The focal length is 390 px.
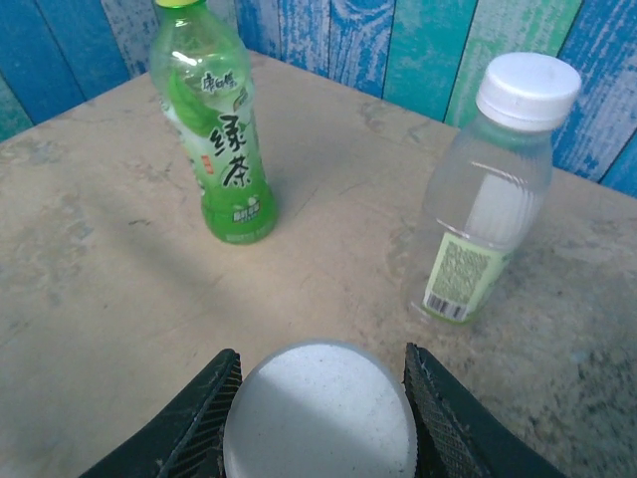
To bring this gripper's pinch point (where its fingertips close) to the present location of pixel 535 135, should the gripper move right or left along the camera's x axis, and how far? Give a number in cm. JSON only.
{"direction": "right", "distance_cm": 9.5}

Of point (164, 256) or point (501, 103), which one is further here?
point (164, 256)

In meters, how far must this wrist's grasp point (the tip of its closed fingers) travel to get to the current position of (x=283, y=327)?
0.223

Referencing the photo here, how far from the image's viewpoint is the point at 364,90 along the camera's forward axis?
556mm

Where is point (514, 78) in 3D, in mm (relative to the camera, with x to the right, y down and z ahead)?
(84, -68, 166)

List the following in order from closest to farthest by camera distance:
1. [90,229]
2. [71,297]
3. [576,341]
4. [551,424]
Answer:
[551,424], [576,341], [71,297], [90,229]

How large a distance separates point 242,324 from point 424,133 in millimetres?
314

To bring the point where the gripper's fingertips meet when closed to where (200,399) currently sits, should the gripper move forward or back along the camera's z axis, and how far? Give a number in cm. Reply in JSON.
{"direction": "back", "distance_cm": 2.7}

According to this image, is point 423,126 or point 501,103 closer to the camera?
point 501,103

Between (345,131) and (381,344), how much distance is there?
10.89 inches

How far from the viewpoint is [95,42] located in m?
0.574

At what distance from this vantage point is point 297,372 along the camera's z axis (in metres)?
0.082

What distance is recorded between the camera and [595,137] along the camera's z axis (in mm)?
404

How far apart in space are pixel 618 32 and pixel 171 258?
1.481 ft

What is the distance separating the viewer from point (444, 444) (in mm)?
70

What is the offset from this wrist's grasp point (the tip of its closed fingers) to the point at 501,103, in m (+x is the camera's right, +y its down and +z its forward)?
(0.077, -0.090, 0.072)

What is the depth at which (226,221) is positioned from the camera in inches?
13.44

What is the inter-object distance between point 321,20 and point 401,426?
0.568m

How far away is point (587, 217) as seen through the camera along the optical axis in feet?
1.246

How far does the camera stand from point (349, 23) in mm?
510

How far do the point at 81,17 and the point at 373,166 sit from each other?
1.551 ft

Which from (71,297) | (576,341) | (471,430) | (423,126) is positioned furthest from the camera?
(423,126)

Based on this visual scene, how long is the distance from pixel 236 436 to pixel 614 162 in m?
0.479

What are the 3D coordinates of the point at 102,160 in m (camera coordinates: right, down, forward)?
(-0.254, -0.089, 0.455)

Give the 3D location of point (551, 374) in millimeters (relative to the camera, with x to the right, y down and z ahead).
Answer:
(171, 101, 283)

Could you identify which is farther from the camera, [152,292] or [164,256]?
[164,256]

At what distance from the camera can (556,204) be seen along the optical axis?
0.393 m
